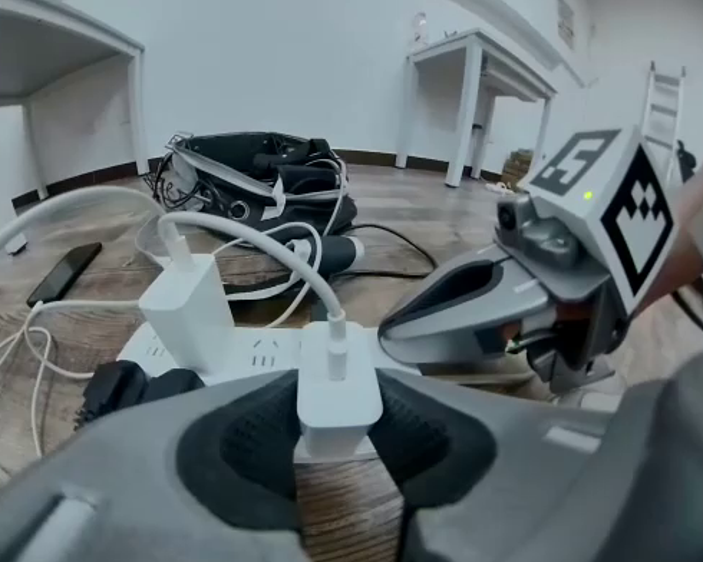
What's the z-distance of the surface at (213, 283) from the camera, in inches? Roughly 4.6 in from the viewpoint.
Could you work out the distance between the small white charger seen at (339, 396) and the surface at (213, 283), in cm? I get 9.9 cm.
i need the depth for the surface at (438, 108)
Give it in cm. Maybe 119.9 cm.
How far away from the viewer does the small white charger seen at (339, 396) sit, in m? Its depth is about 0.078 m.
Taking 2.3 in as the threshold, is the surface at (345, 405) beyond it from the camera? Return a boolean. true
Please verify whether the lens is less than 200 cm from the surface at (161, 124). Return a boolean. true
